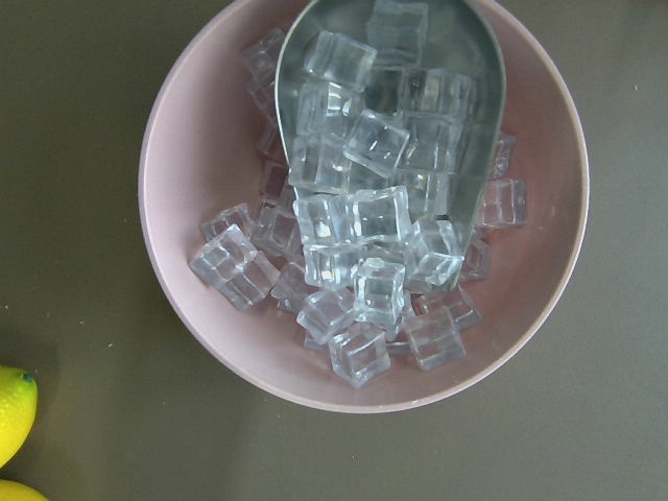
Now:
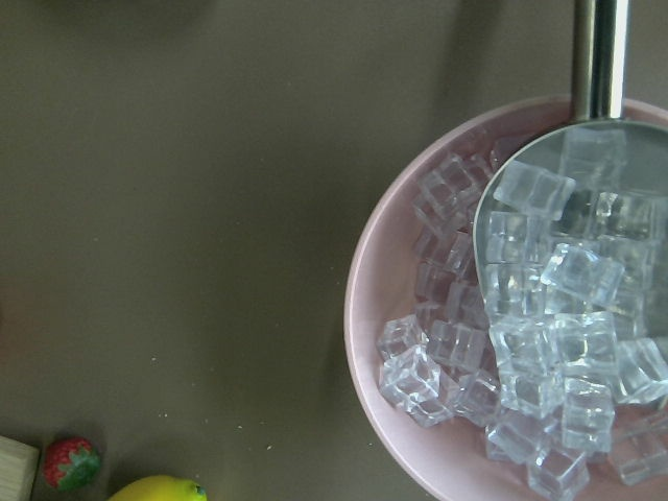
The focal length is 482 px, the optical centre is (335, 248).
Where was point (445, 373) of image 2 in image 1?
[266, 259]
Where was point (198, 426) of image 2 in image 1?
[40, 319]
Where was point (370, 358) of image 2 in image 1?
[182, 231]
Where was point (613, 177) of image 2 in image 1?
[418, 53]
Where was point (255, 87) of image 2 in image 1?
out of view
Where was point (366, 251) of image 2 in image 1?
[168, 107]
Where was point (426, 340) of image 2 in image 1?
[253, 227]
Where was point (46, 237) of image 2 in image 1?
out of view
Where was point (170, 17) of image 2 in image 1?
out of view
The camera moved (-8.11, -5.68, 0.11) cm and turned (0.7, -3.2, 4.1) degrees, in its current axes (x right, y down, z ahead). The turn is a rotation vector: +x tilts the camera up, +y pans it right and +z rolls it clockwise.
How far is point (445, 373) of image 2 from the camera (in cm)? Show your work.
In image 1: (266, 259)
Lens distortion: small
Without the rotation = (266, 259) rotated by (-0.7, 3.2, -4.1) degrees = (294, 269)
Disparity in x = 294 - 445 = -151 px
Pixels from centre = 294 - 335 = -41 px
Depth = (focal length × move right - pixels from centre × move ahead) / disparity = (482 × (-8.11) - (-41) × 0.11) / (-151) = (-3909.02 - (-4.51)) / (-151) = -3904.51 / (-151) = 25.9 cm
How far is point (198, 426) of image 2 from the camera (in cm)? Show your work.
In image 1: (40, 319)
Lens distortion: small
Without the rotation = (40, 319) rotated by (-0.7, 3.2, -4.1) degrees = (81, 342)
Disparity in x = 81 - 198 = -117 px
Pixels from centre = 81 - 335 = -254 px
Depth = (focal length × move right - pixels from centre × move ahead) / disparity = (482 × (-8.11) - (-254) × 0.11) / (-117) = (-3909.02 - (-27.94)) / (-117) = -3881.08 / (-117) = 33.2 cm
